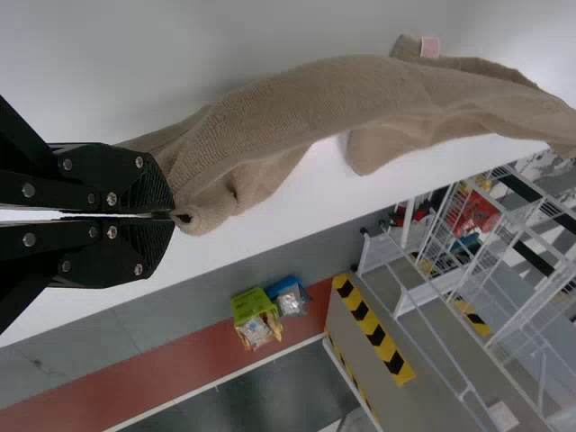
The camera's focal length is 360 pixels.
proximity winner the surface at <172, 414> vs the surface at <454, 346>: The surface at <454, 346>
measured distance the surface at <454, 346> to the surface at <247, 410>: 240 centimetres
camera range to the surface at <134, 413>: 256 centimetres
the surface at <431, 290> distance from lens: 215 centimetres
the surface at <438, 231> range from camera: 192 centimetres
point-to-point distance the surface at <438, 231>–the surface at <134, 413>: 246 centimetres
